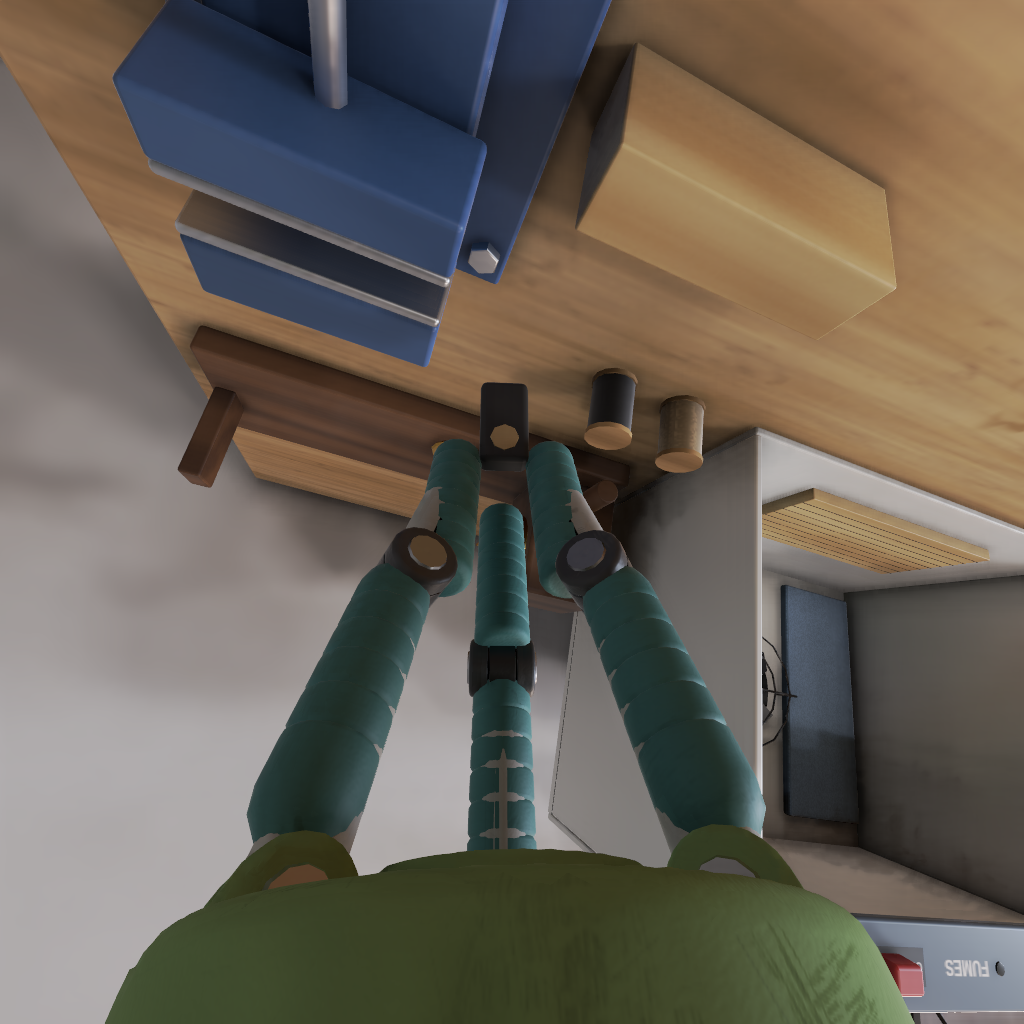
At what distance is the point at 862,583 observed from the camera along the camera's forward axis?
21.79 inches

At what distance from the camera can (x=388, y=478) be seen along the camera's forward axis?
520 millimetres

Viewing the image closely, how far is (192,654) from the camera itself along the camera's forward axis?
53.9 cm

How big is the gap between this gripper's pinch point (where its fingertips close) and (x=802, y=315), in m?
0.127

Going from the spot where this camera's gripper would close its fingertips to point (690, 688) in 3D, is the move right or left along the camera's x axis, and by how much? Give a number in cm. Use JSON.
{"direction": "right", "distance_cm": 2.8}

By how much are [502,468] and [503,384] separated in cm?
2.5

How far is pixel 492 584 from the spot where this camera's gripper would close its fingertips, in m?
0.024

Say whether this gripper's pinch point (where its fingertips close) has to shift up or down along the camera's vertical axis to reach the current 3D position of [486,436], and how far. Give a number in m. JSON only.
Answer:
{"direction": "up", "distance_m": 0.019}

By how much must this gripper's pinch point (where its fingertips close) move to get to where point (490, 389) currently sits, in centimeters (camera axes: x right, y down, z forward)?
(-0.4, -3.3, 0.4)

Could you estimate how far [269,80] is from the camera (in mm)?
110

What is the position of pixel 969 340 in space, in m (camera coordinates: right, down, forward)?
(0.210, -0.079, 0.211)

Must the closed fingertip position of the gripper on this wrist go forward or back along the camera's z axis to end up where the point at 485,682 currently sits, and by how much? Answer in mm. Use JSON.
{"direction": "back", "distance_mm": 22}

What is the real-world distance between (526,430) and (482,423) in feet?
0.042

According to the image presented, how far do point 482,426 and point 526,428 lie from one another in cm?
1.3

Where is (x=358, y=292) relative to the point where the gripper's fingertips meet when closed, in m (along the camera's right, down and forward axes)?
(-0.046, -0.068, 0.016)

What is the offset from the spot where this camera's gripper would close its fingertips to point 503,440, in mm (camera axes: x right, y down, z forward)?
(0, -18, -2)

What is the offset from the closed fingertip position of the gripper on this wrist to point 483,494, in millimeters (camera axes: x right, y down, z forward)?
(-26, -15, 326)

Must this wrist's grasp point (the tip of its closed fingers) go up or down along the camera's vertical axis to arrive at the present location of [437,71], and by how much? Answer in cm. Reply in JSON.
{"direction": "up", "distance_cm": 10.9}

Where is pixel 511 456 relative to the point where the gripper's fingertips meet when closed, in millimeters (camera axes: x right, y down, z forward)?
(2, -13, -3)

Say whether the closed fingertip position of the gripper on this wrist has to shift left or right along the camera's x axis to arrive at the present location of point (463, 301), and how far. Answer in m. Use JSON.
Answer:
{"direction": "left", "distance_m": 0.023}
